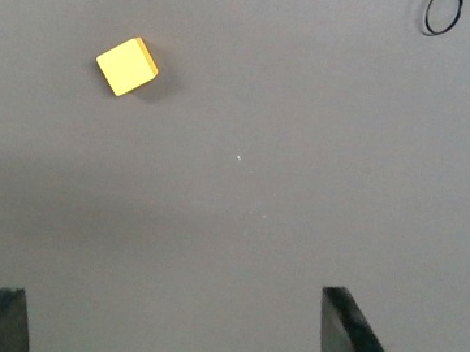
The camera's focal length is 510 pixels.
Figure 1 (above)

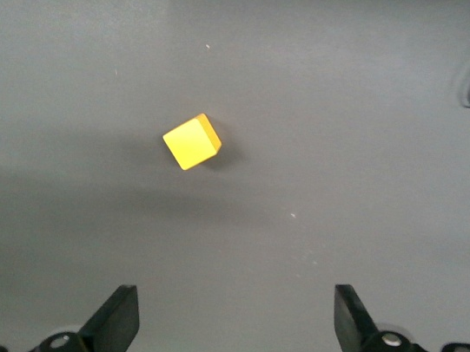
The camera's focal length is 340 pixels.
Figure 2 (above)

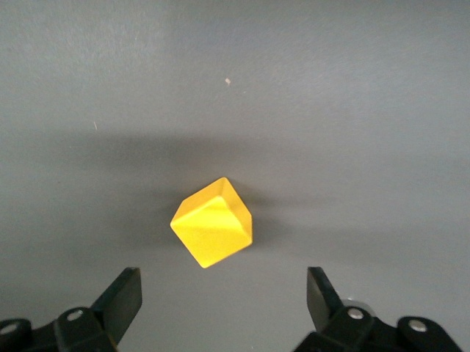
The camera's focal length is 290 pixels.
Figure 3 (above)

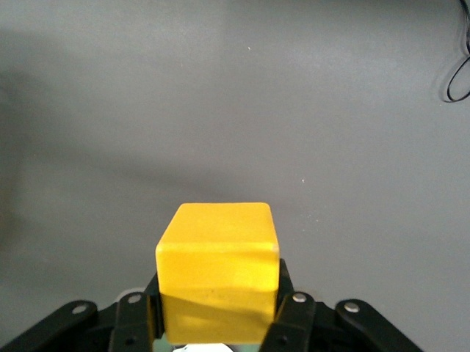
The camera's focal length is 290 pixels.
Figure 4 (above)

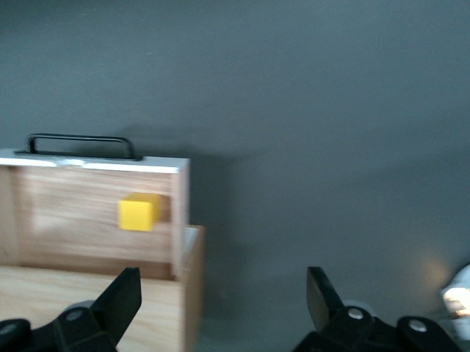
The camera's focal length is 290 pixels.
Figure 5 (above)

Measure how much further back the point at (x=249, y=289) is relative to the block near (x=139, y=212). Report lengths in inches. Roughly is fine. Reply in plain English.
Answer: Roughly 9in farther from the camera.
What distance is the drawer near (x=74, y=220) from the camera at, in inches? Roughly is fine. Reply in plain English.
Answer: Roughly 20in.
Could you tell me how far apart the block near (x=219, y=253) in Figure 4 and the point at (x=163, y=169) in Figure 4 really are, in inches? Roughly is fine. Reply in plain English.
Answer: Around 19in, point to point.
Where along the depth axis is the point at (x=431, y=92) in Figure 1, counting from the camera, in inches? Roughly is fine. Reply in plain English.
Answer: Approximately 25in.
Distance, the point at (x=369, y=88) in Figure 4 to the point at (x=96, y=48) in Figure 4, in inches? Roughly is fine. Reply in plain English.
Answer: My estimate is 20in.
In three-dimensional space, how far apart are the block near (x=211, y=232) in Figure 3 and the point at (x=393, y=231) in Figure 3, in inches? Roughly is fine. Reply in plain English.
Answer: About 7in.
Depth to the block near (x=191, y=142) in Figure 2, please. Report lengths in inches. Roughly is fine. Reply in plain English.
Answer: Somewhere near 16in.
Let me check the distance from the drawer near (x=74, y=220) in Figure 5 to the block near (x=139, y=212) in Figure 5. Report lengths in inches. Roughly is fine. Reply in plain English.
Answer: They're about 6in apart.
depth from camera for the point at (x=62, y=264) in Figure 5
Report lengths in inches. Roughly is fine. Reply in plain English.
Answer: 21in, roughly.
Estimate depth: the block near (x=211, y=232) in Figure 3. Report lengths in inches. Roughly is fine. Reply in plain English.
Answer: That's 9in.
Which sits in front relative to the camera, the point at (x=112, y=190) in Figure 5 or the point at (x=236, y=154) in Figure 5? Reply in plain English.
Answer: It looks like the point at (x=112, y=190) in Figure 5 is nearer.
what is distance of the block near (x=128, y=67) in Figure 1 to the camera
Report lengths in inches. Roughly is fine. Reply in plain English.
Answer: Depth: 22in.
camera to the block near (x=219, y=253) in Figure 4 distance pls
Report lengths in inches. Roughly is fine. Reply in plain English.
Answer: That's 4in.
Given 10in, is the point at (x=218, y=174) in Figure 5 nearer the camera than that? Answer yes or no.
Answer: No.
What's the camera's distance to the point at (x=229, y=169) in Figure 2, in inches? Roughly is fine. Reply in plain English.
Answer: Depth: 19in.
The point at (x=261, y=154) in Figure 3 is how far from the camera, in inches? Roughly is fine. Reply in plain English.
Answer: About 10in from the camera.
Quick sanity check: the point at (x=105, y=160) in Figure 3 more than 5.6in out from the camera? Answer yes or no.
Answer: Yes.
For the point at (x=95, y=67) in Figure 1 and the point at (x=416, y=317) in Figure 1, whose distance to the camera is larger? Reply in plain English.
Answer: It would be the point at (x=416, y=317) in Figure 1.
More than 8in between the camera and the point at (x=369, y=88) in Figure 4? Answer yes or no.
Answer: Yes.
